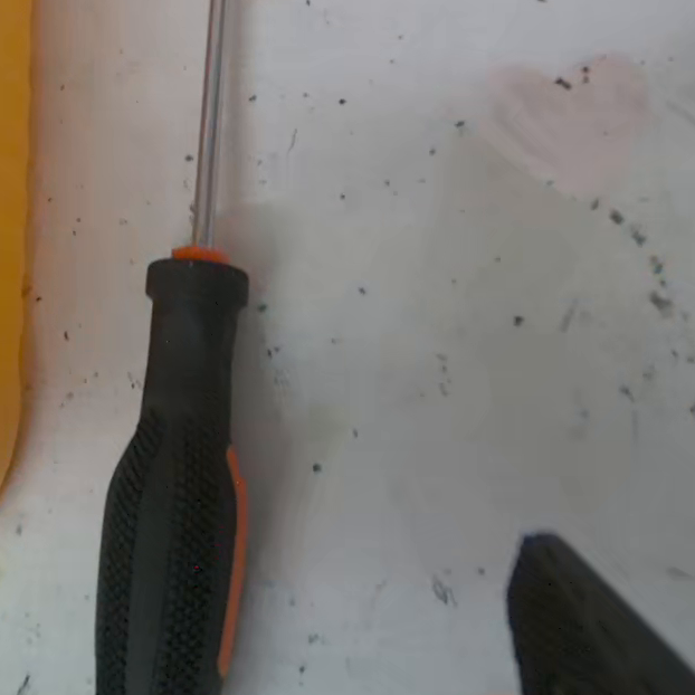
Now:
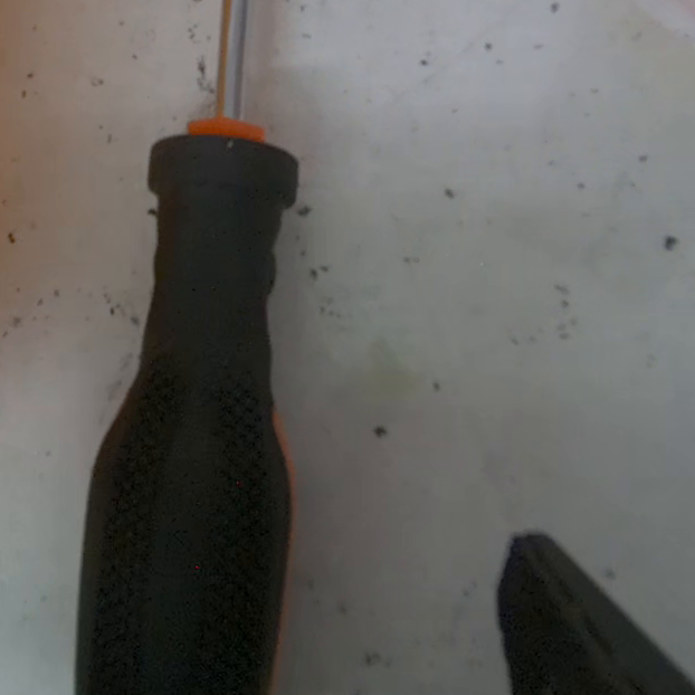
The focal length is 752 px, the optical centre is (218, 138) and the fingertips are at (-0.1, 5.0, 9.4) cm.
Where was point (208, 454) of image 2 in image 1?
[174, 481]
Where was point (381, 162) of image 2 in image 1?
[314, 270]
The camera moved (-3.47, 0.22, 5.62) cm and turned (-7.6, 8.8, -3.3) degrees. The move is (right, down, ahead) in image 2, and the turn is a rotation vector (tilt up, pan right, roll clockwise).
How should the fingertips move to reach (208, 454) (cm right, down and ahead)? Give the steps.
In image 1: (174, 481)
Lens distortion: small
With the camera's turn undone = (174, 481) rotated by (7.6, -8.8, 3.3) degrees = (45, 367)
Shift in x = 45 − 208 = -163 px
Pixels from centre = 45 − 218 = -173 px
Depth = (focal length × move right − pixels from centre × move ahead) / shift = (752 × (-3.47) − (-173) × 5.62) / (-163) = (-2609.44 − (-972.26)) / (-163) = -1637.18 / (-163) = 10.0 cm
Right of the camera ≈ -0.1 cm
Down from the camera ≈ 4.0 cm
From the fingertips = (right, down, depth) − fingertips = (-0.1, 4.0, 10.0) − (-0.1, 5.0, 9.4) = (0.0, -1.0, 0.6) cm
Between the fingers? maybe
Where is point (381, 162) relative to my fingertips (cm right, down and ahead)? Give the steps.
In image 1: (314, 270)
Lens distortion: small
With the camera's turn undone = (314, 270) rotated by (7.6, -8.8, 3.3) degrees = (193, 170)
Shift in x = 193 − 381 = -188 px
Pixels from centre = 193 − 218 = -25 px
Depth = (focal length × move right − pixels from centre × move ahead) / shift = (752 × (-3.47) − (-25) × 5.62) / (-188) = (-2609.44 − (-140.5)) / (-188) = -2468.94 / (-188) = 13.1 cm
Right of the camera = (x − centre x) × depth / focal length = (381 − 218) × 13.1 / 752 = 2.8 cm
Down from the camera = (y − centre y) × depth / focal length = (162 − 138) × 13.1 / 752 = 0.4 cm
From the fingertips = (right, down, depth) − fingertips = (2.8, 0.4, 13.1) − (-0.1, 5.0, 9.4) = (2.9, -4.6, 3.7) cm
Between the fingers? no
